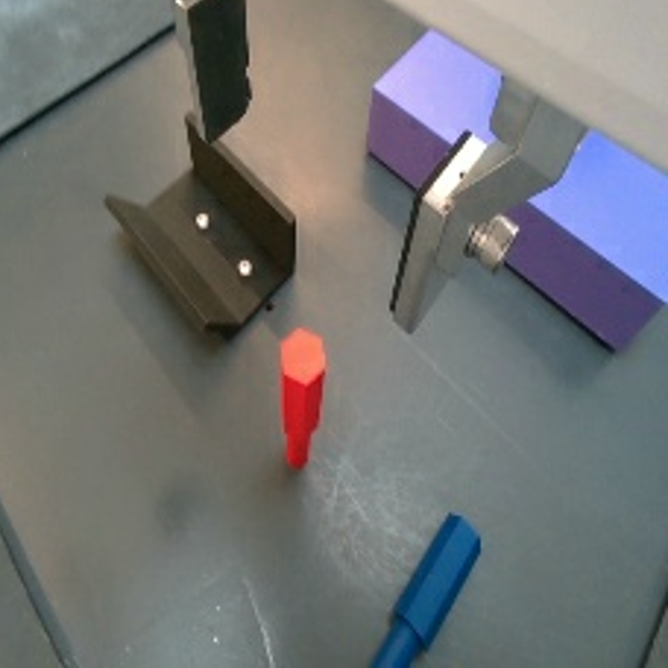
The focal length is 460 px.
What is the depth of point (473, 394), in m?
0.315
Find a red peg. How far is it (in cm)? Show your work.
Pixel: (303, 353)
Endpoints: (282, 398), (320, 398)
Span in the image = 320 − 282 = 38 px
Actual span ≈ 1.9 cm
Depth = focal length × actual span ÷ span in the image = 460 × 1.9 ÷ 38 = 23.0 cm
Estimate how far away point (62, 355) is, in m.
0.328
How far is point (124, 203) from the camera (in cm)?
35.3
